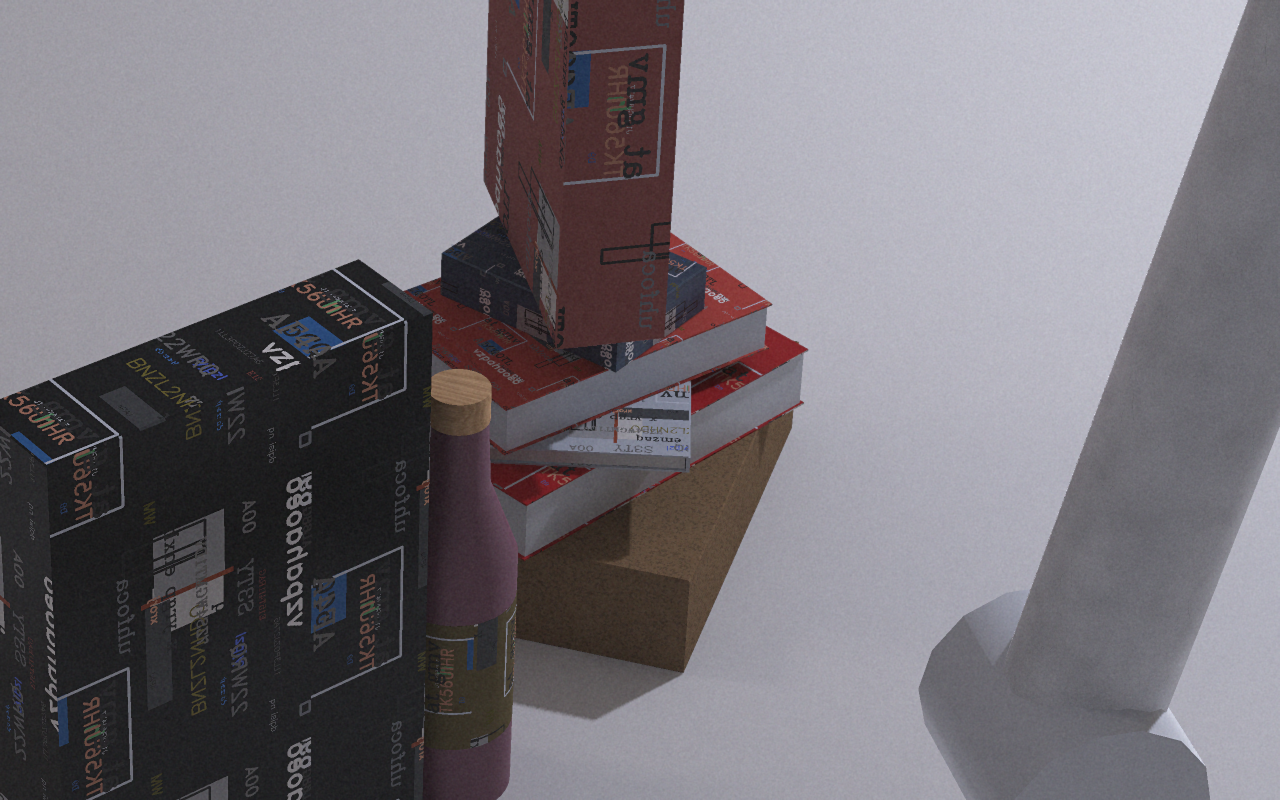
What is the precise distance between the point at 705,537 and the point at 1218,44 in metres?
0.743

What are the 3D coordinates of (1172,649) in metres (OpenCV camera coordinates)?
(0.233, 0.109, 1.748)

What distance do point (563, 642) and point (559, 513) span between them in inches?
2.88

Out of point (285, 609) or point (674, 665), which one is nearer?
point (285, 609)

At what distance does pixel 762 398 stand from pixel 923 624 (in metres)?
0.148

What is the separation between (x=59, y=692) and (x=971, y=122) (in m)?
0.973

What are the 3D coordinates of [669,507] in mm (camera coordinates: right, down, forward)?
(15, 56, 2068)

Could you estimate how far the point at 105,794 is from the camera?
1.778 metres

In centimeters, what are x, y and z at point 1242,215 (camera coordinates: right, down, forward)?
(24.7, -7.6, 163.7)

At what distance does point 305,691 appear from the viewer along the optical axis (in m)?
1.836

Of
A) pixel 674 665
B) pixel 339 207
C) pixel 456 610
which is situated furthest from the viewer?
pixel 339 207

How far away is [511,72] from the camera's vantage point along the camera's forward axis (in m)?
2.036

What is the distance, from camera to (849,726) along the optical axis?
2.020 metres

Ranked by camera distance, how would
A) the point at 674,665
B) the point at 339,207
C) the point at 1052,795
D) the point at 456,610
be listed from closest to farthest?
the point at 1052,795, the point at 456,610, the point at 674,665, the point at 339,207

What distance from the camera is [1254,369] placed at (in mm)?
1668

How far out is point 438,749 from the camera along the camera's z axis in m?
1.927

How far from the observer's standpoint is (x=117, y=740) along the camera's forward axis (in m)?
1.767

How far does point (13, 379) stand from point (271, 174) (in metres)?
0.265

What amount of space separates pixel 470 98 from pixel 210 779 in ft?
2.619

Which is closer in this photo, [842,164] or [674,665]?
[674,665]

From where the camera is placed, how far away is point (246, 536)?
176.1 centimetres

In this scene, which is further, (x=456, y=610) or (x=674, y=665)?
(x=674, y=665)

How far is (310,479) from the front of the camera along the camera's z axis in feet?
5.810
